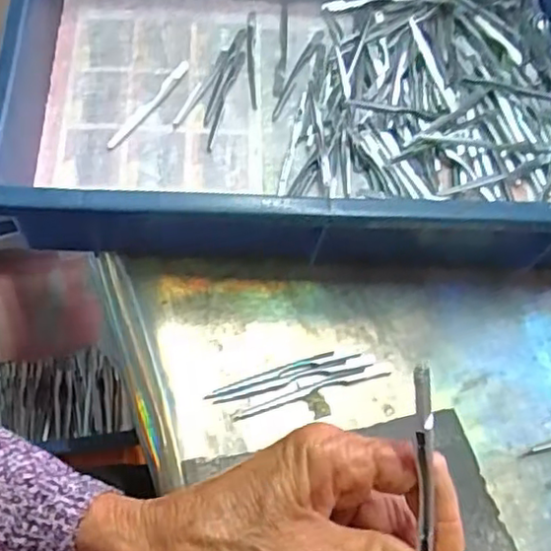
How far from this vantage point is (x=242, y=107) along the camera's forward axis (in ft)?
1.79

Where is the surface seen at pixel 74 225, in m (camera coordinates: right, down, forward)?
(-0.128, -0.031, 0.412)

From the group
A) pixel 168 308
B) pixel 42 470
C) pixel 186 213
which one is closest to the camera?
pixel 42 470

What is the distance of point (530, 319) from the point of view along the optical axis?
486mm

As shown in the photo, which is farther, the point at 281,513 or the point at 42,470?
the point at 42,470

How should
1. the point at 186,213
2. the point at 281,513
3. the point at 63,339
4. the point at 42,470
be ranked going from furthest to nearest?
the point at 63,339 → the point at 186,213 → the point at 42,470 → the point at 281,513

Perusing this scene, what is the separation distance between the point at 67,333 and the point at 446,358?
45.1cm

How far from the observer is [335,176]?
0.52 meters

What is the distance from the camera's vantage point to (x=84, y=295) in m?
0.76

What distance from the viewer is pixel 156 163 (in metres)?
0.51

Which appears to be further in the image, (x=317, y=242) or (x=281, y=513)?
(x=317, y=242)

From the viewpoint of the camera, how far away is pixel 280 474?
0.734 ft

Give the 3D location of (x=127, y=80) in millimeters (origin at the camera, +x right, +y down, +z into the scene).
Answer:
(-122, -154, 549)

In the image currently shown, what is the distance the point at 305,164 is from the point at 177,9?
0.20 meters

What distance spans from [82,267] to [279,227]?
43.0 centimetres

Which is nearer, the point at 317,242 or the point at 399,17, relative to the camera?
the point at 317,242

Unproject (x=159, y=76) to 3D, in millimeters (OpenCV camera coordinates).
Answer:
(-96, -157, 551)

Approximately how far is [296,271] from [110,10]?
302mm

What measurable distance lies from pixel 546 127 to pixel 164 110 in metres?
0.29

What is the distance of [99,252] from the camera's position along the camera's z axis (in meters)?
0.46

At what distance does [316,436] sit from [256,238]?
21.5cm

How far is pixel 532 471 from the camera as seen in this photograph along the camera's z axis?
0.42 m

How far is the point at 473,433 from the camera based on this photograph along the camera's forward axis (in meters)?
0.43
